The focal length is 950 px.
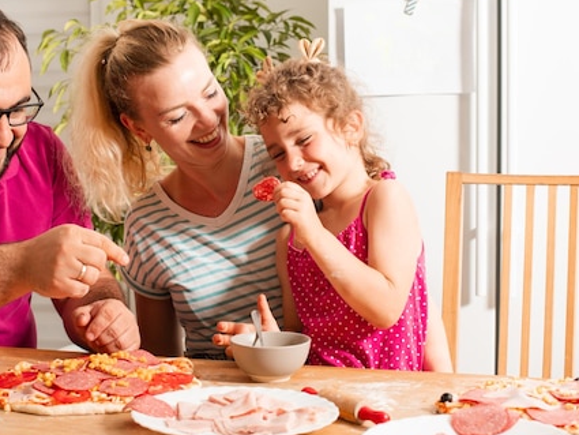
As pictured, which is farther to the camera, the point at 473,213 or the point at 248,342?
the point at 473,213

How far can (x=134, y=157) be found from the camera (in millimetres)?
2402

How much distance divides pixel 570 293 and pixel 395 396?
0.81 meters

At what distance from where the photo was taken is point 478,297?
3.21 meters

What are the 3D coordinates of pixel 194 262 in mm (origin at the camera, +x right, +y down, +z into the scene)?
(-221, 104, 2205)

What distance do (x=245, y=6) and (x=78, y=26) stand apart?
2.13 feet

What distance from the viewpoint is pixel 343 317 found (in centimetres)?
202

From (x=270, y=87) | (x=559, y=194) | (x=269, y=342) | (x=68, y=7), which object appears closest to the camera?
(x=269, y=342)

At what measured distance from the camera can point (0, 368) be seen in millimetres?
1714

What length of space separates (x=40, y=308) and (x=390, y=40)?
89.3 inches

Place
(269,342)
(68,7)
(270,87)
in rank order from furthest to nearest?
(68,7) → (270,87) → (269,342)

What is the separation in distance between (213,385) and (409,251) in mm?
558

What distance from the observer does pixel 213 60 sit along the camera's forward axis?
3.45 meters

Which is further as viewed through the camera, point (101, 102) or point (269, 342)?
point (101, 102)

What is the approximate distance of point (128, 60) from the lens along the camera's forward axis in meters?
2.14

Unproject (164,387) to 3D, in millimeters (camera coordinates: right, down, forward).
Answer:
(-200, 272, 1518)

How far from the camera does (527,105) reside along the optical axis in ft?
10.4

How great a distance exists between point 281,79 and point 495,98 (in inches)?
51.2

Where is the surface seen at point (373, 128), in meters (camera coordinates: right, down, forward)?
(0.27, -0.28, 3.03)

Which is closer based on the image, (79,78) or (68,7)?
(79,78)

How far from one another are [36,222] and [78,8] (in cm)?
238

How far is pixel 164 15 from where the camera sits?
3566mm

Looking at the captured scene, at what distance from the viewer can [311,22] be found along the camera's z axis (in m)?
3.91
